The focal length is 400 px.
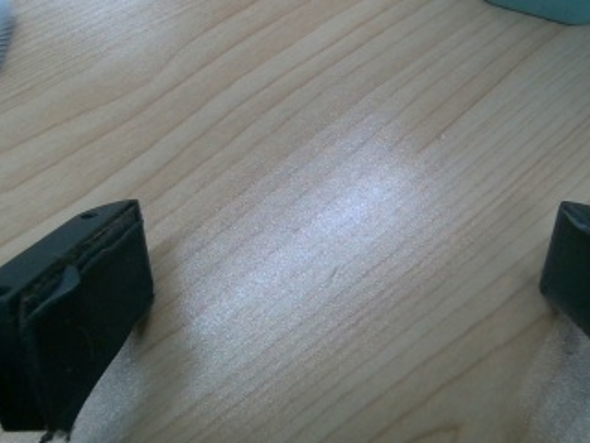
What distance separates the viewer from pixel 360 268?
0.098m

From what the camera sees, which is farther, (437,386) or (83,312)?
(437,386)

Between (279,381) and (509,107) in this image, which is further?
(509,107)

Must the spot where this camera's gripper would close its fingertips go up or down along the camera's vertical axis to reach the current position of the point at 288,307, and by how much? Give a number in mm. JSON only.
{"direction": "down", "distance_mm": 18}

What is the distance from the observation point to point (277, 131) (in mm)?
114

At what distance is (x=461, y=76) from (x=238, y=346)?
0.101 meters

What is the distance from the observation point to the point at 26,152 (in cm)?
11.5

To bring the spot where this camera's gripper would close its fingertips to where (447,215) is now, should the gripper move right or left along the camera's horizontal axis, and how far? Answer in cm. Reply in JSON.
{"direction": "right", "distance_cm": 2.3}

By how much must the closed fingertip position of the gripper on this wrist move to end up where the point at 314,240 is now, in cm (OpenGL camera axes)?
(-1.2, -0.3, 1.0)

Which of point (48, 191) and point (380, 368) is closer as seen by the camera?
point (380, 368)

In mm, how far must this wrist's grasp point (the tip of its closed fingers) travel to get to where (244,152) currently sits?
38

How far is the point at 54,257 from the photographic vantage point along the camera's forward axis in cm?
6.5

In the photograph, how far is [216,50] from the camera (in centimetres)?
12.6

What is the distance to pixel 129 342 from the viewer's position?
94 millimetres

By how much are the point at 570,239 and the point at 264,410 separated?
0.072 m

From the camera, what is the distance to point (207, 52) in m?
0.126

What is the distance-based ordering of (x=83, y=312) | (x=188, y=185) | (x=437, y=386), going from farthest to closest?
(x=188, y=185), (x=437, y=386), (x=83, y=312)

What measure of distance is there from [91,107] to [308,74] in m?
0.064

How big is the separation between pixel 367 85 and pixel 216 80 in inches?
1.79

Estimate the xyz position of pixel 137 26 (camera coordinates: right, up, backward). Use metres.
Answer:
(-0.050, 0.063, -0.132)

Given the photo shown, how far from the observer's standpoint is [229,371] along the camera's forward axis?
0.296ft

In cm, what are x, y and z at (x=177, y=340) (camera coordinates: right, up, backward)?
(-2.7, -2.7, -9.3)

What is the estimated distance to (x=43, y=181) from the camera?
0.363ft

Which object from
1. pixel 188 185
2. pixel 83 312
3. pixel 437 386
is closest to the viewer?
pixel 83 312

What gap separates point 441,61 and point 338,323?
87 mm

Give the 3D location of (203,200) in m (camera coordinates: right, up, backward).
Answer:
(-0.024, 0.006, -0.107)

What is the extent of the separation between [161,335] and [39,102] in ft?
0.261
